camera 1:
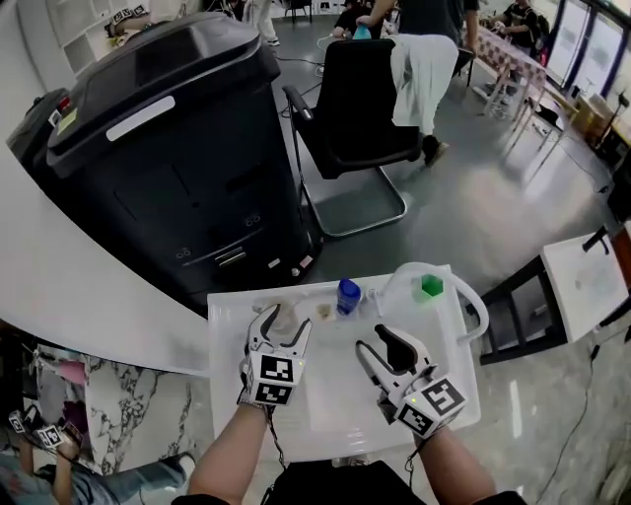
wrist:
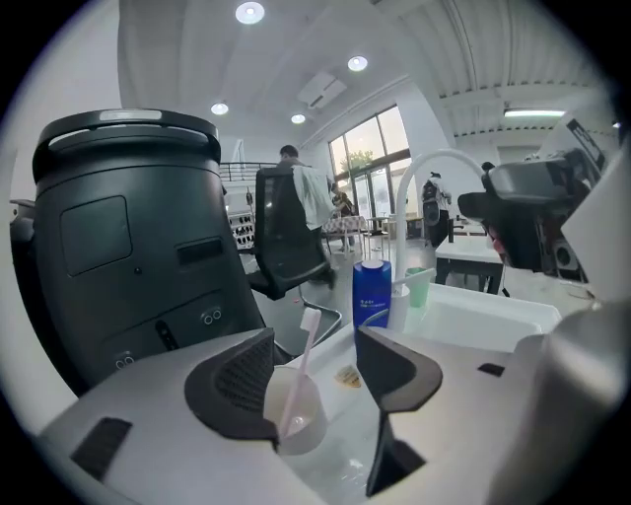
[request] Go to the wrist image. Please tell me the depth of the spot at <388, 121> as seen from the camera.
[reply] 3.6 m.
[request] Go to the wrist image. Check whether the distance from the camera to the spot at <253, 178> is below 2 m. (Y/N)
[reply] N.
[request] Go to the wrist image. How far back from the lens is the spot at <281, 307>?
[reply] 1.4 m.
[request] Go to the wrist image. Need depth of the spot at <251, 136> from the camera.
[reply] 4.5 m.
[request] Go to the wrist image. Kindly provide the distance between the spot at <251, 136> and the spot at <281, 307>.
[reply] 6.1 m.
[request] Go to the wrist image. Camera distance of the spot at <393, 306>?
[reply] 0.2 m.
